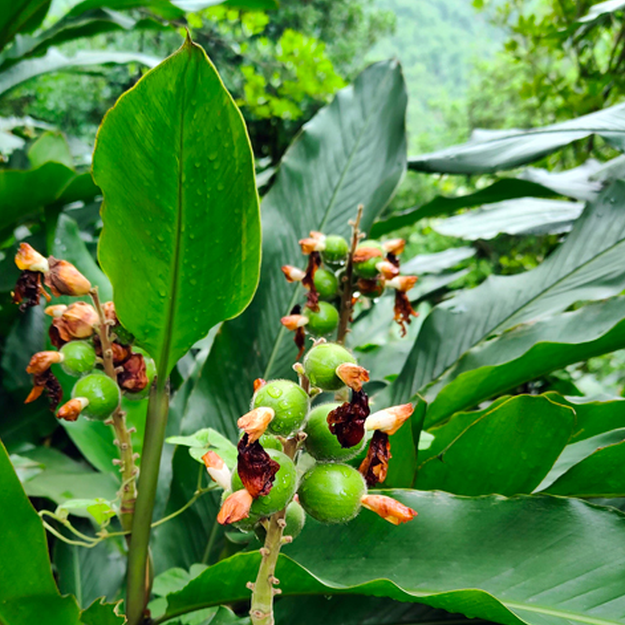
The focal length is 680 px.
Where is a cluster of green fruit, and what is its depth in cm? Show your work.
Pixel: (305, 450)
Endpoints: (244, 530), (366, 373)
Size in the image = √((366 - 244)² + (530 - 373)²) = 199 px
Physical size ≈ 6.2 cm
Depth = focal length · physical size / size in the image = 680 · 6.2 / 199 = 21.2 cm
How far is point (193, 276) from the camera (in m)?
0.237
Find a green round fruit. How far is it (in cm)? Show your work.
Pixel: (332, 492)
Endpoints: (300, 498), (365, 487)
Size in the image = √((365 - 300)² + (498 - 487)²) = 66 px
Physical size ≈ 2.0 cm
Depth = focal length · physical size / size in the image = 680 · 2.0 / 66 = 20.6 cm
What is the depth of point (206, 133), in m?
0.210
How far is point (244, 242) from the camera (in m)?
0.225
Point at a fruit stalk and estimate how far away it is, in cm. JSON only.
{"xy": [266, 585], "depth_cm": 21.8}
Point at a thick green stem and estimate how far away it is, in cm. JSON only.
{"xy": [145, 502], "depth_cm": 26.4}
